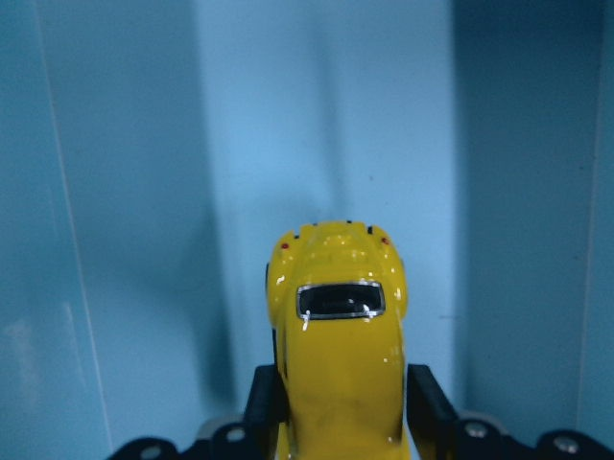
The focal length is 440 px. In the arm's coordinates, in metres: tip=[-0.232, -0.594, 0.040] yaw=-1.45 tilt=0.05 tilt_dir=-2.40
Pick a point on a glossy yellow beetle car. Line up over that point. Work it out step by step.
Glossy yellow beetle car: at (336, 275)
Spot straight below the gripper: (342, 393)
Gap right in the image ≈ -0.002 m
Gap up in the image ≈ 0.047 m
Image right, in the arm's axes = (cos(yaw), sin(yaw)) = (cos(-1.45), sin(-1.45)) = (0.121, -0.993)
Image up, in the arm's axes = (-sin(yaw), cos(yaw)) = (0.993, 0.121)
Move = gap right · image right + gap up · image up = -0.002 · (0.121, -0.993) + 0.047 · (0.993, 0.121) = (0.046, 0.008) m
Goal = tip + move = (-0.232, -0.594) + (0.046, 0.008) = (-0.186, -0.586) m
Length of the move = √(0.046² + 0.008²) = 0.047 m
Lined up to begin with (within 0.02 m)? 0.047 ≥ 0.02, so no
